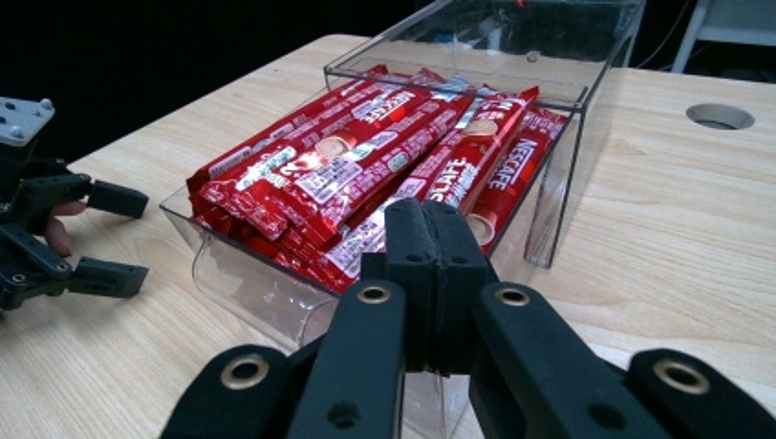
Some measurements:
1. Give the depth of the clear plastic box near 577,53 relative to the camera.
Roughly 31.2 cm.
